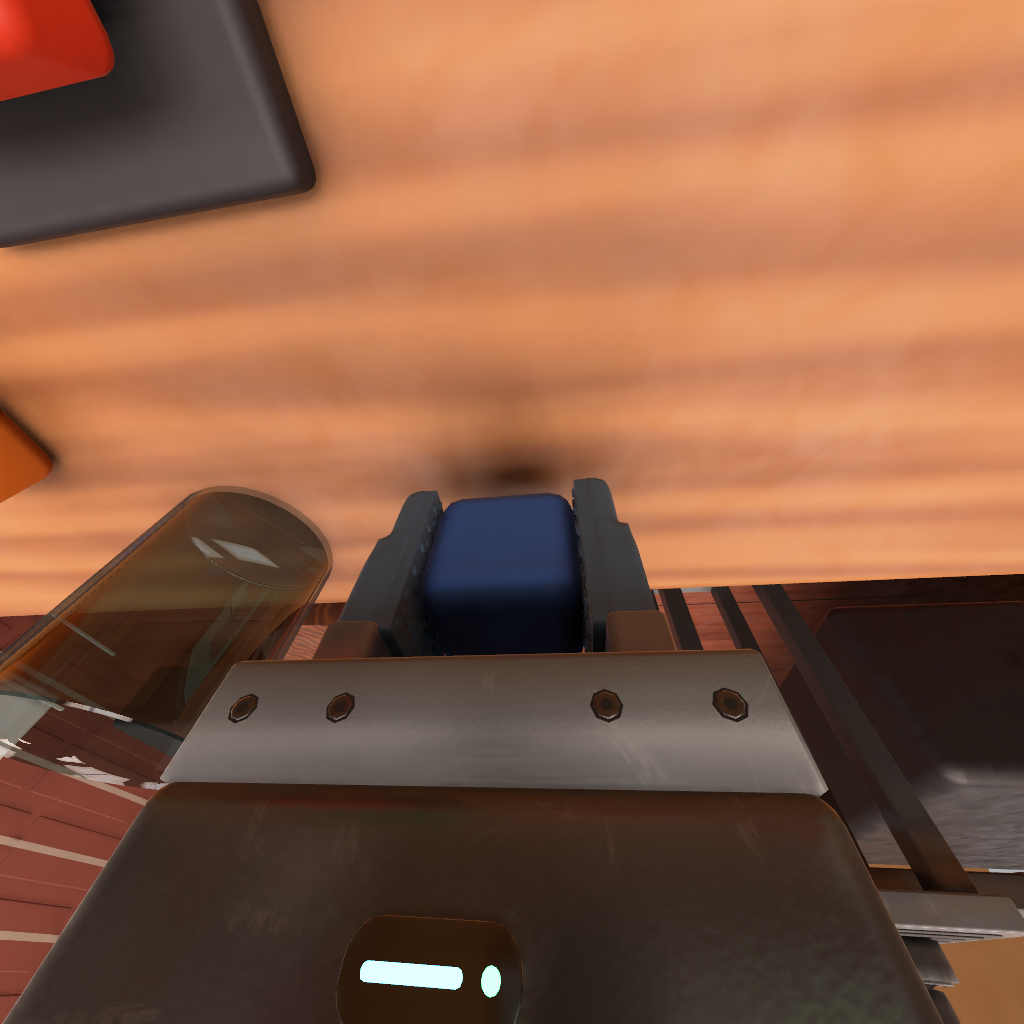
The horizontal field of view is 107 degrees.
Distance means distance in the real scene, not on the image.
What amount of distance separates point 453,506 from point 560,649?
0.052 metres

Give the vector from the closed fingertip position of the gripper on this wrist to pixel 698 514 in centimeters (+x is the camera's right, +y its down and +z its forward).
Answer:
(7.9, -0.5, 2.8)

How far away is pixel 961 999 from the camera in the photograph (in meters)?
2.497

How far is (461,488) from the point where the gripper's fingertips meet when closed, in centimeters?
3.6

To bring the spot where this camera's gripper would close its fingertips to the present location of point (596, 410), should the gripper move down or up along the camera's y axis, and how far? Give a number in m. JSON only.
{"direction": "up", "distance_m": 0.041}

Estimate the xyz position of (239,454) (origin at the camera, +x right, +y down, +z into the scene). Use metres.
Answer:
(-0.110, -0.023, 0.151)

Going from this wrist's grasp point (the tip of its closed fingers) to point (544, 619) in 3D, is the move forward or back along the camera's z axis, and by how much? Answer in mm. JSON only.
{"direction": "back", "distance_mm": 38}

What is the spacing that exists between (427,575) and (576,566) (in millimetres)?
38

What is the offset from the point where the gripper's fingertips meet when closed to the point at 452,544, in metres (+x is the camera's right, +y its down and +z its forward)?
(-0.016, 0.003, -0.029)

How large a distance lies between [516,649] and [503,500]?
0.043m

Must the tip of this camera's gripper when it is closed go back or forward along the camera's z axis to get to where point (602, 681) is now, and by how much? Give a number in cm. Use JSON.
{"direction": "back", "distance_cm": 7.1}

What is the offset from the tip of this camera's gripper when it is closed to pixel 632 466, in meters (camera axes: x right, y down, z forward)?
(0.047, -0.023, 0.014)

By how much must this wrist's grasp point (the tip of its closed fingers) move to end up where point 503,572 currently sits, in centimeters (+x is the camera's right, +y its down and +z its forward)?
(-0.2, 0.9, -3.9)

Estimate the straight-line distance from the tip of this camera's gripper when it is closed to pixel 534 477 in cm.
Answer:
2.9

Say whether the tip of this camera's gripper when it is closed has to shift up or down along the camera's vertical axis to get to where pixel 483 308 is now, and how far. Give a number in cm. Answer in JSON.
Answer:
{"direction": "up", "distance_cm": 6.7}

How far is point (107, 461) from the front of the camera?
0.515ft

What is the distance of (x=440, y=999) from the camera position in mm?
37

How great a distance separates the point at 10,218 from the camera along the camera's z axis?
0.095 m

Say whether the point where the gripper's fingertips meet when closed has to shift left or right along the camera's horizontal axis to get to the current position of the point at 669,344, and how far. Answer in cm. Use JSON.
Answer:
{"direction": "right", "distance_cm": 4.9}

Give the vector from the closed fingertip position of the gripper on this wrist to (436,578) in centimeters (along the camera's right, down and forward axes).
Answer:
(-1.9, 1.1, -3.7)
